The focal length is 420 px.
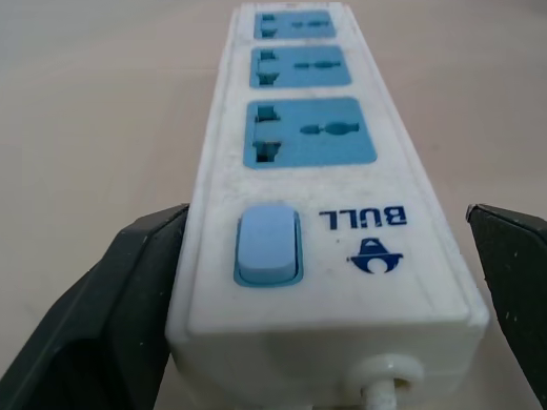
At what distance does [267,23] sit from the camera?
16.6cm

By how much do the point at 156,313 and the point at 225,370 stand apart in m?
0.016

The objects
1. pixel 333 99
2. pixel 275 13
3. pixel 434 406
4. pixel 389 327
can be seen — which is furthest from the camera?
pixel 275 13

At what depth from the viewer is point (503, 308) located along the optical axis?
85 millimetres

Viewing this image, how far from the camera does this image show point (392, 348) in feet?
0.233

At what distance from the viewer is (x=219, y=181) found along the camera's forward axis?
0.097 metres

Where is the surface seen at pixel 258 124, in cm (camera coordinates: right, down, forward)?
(-0.4, -2.2, 11.4)

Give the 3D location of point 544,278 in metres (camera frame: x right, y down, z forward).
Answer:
(0.048, 0.013, 0.071)

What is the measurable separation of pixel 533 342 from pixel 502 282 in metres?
0.014

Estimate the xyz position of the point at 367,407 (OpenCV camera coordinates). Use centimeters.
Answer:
(1.7, 3.6, 7.4)

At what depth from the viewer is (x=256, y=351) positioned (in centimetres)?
7.2

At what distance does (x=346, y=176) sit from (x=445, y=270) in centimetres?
3.2

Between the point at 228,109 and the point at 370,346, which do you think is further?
the point at 228,109

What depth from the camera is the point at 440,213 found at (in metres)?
0.083

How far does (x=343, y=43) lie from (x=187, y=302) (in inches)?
4.51

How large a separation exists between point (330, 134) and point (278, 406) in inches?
2.73

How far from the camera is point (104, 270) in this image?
70mm

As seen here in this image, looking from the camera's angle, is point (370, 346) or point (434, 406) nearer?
point (370, 346)

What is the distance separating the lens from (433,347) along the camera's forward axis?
0.070 meters

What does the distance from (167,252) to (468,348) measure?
58 millimetres

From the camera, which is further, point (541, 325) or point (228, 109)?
point (228, 109)

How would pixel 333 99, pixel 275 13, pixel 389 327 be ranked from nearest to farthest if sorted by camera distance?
pixel 389 327, pixel 333 99, pixel 275 13

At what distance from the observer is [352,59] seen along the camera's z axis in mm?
139
